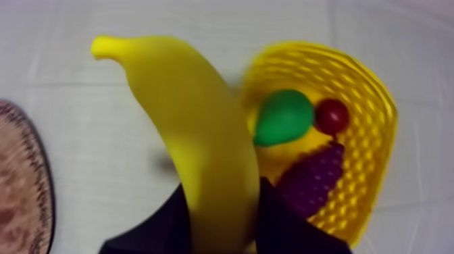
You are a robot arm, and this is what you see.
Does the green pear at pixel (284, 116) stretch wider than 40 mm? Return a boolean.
true
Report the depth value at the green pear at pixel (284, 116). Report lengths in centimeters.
28.2 cm
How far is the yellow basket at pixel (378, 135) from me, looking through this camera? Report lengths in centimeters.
27.1 cm
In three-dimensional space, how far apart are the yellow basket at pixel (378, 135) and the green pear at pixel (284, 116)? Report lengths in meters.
0.115 m
